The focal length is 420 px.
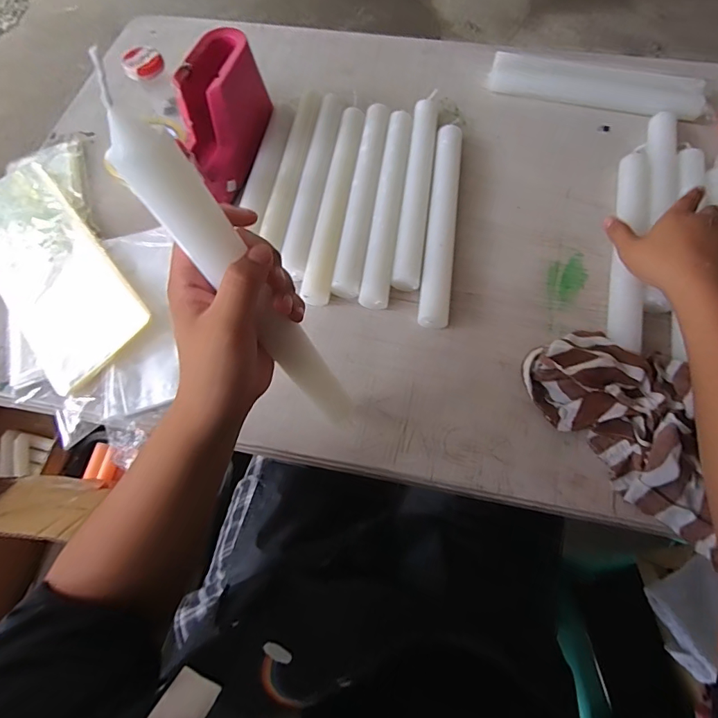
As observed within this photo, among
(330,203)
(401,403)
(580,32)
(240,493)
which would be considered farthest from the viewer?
(580,32)

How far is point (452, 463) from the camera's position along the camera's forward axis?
377 mm

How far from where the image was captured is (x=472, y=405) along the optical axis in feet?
1.278

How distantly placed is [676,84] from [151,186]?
58.3 cm

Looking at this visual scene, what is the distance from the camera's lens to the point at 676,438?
0.320 m

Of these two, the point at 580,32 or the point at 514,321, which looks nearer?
the point at 514,321

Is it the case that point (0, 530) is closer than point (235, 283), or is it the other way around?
point (235, 283)

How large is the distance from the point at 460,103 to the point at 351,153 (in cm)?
17.1

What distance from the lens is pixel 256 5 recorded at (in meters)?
1.669

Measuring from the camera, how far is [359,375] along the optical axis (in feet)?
1.348

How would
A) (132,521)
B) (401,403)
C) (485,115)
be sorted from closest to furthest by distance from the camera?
(132,521), (401,403), (485,115)

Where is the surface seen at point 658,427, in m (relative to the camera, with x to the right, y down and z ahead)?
(0.246, 0.056, 0.332)

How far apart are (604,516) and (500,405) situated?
4.93 inches

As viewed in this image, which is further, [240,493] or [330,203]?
[240,493]

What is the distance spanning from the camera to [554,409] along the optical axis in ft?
1.224

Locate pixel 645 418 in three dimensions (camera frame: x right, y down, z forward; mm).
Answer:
(243, 50, 343)

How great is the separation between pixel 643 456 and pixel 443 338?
0.198 m

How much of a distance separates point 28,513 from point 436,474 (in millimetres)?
627

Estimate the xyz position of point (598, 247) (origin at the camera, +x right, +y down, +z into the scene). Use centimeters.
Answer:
(25.4, -11.8, 41.9)

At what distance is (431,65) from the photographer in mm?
531

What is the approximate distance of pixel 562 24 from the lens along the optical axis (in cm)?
151.5

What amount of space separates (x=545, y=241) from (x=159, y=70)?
498mm

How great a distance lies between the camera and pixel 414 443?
1.267 feet
